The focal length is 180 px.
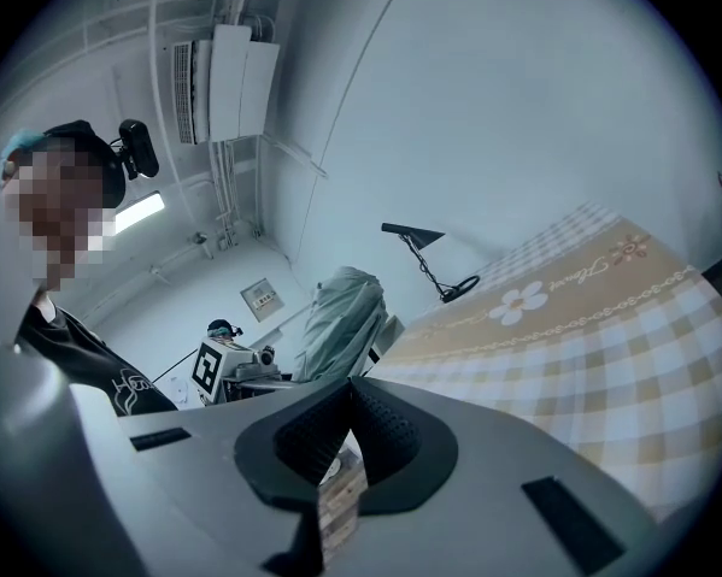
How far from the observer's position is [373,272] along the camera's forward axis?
1.525 meters

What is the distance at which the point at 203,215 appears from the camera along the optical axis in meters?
1.515

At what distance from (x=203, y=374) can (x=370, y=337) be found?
0.207m

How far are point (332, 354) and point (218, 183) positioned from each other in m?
2.124

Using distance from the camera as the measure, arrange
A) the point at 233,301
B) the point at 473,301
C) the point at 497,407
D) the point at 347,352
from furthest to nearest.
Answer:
the point at 233,301 → the point at 473,301 → the point at 497,407 → the point at 347,352

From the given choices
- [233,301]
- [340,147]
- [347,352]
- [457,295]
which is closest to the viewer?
[347,352]

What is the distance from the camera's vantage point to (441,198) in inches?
34.40

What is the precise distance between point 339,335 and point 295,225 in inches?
78.17

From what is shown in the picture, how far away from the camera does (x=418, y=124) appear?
0.711m

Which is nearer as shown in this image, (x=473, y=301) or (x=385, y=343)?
(x=473, y=301)

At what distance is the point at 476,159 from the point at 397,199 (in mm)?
496

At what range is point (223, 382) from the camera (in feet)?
0.516

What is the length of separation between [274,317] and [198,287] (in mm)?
1059

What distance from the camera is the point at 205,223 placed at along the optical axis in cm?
160.1

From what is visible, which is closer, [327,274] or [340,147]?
[340,147]

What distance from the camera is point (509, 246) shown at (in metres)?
0.769

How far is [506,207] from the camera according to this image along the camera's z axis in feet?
2.270

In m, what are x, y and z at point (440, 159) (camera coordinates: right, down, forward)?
(0.407, -0.644, 0.763)

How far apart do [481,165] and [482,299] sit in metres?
0.619

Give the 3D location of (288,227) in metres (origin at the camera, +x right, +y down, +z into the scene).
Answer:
(-0.851, -0.731, 1.984)

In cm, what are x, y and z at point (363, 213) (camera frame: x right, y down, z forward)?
(2.1, -54.2, 125.7)

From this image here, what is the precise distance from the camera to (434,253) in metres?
1.085

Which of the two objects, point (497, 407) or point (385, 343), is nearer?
point (497, 407)
